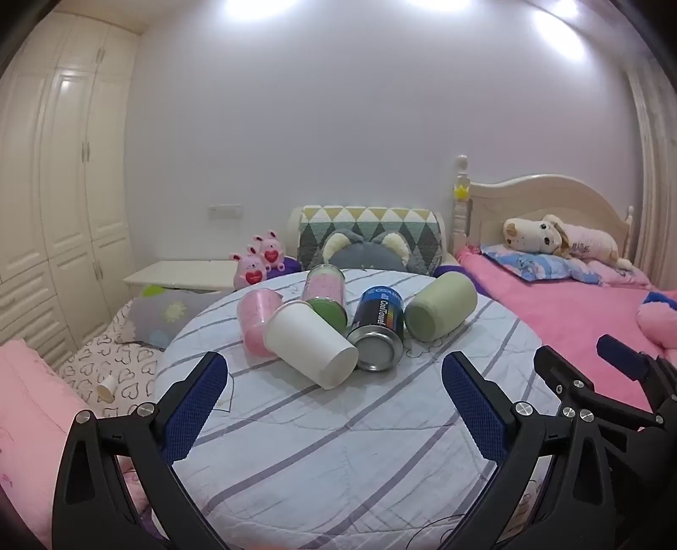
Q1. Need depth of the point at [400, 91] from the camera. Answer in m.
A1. The point at [400, 91] appears at a camera distance of 1.045 meters.

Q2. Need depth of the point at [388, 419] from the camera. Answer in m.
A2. The point at [388, 419] appears at a camera distance of 0.211 meters.

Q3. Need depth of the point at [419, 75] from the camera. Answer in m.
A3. The point at [419, 75] appears at a camera distance of 0.994 meters.

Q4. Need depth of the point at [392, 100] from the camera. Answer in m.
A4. The point at [392, 100] appears at a camera distance of 1.070 meters.

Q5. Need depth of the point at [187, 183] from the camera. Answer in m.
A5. The point at [187, 183] appears at a camera distance of 1.367 meters.

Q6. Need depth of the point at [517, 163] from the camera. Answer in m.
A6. The point at [517, 163] appears at a camera distance of 1.080 meters.

